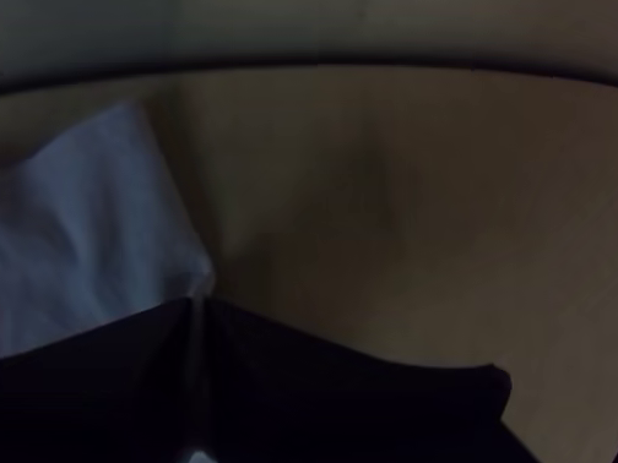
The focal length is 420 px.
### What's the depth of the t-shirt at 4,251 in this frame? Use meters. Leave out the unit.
0.103

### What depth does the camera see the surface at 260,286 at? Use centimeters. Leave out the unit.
12.5

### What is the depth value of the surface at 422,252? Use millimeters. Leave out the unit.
136

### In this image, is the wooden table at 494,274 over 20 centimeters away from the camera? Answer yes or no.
No

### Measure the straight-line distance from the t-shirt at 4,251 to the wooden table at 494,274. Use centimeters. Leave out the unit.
16.2

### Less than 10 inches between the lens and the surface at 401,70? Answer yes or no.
Yes

